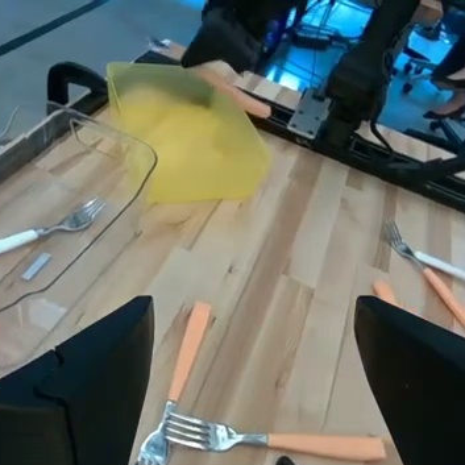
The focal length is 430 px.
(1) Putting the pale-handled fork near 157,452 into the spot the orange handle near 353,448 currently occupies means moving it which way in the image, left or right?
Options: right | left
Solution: right
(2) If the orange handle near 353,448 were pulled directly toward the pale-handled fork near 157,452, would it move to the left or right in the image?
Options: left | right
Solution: left
